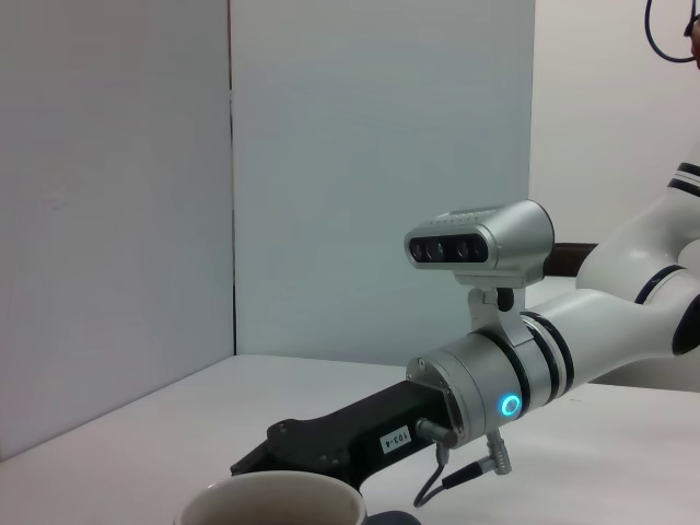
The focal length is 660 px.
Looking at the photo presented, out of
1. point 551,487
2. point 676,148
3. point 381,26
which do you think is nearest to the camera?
point 551,487

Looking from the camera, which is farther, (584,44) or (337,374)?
(584,44)

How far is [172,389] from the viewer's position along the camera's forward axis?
75.1cm

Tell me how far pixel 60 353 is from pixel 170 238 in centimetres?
19.0

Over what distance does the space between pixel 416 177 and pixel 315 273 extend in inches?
7.09

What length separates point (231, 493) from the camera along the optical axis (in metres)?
0.294

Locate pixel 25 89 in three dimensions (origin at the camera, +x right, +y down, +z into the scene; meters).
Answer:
(-0.259, -0.144, 0.550)

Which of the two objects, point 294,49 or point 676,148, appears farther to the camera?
point 676,148

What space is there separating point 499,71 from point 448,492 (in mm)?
503

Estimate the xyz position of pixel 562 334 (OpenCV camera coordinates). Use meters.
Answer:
(0.141, 0.044, 0.429)

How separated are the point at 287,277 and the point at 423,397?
0.506 metres

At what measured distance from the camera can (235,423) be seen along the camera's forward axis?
638 mm

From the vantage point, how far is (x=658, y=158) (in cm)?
206.9

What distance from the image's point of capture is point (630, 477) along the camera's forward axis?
20.28 inches

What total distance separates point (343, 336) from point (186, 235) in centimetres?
24.4

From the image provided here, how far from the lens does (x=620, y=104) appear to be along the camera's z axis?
2.067 m

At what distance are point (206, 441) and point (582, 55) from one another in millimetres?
1886

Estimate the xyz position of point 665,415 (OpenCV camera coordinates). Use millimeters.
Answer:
(317, 147, 662)

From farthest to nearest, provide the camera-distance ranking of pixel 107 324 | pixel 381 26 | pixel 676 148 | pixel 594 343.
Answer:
pixel 676 148 > pixel 381 26 > pixel 107 324 > pixel 594 343

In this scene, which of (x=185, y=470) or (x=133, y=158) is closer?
(x=185, y=470)

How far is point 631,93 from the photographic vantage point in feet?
6.746

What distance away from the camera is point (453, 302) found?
83.8 centimetres

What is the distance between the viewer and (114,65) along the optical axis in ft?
2.117
